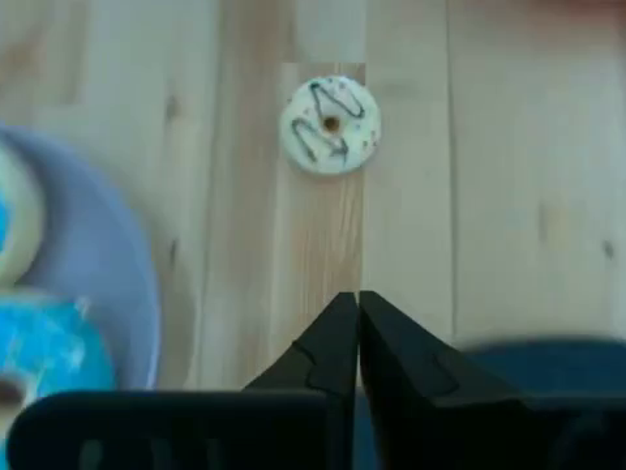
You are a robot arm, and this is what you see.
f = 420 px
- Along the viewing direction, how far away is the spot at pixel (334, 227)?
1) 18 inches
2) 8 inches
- 2
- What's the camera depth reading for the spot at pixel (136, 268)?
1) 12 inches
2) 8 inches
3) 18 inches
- 2
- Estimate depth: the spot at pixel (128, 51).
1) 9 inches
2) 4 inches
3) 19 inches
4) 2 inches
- 1
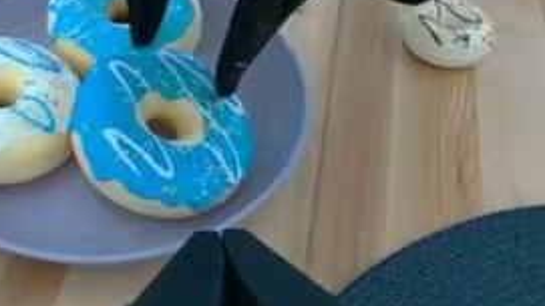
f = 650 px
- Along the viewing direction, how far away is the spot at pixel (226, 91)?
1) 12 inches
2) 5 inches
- 1
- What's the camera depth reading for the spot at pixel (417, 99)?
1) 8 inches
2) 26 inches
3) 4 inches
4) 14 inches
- 4
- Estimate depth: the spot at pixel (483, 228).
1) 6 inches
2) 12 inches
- 2
